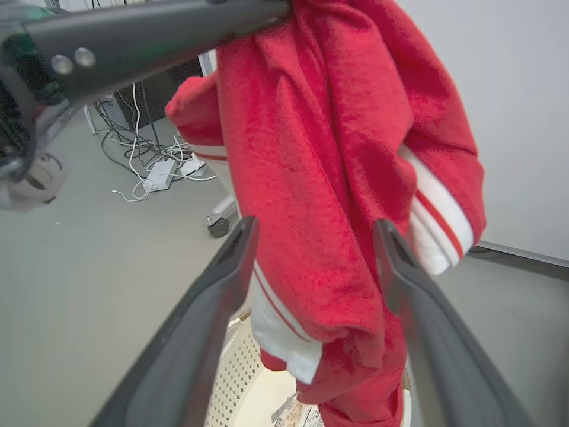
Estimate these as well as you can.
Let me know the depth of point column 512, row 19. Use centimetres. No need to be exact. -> Approx. 40cm
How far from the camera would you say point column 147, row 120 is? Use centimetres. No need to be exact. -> Approx. 173cm
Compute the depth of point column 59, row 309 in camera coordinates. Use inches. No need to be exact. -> Approx. 31in
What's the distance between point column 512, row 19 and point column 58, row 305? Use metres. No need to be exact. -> Approx. 1.17m
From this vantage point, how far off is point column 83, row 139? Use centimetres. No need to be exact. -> Approx. 184cm
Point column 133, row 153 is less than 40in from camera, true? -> No
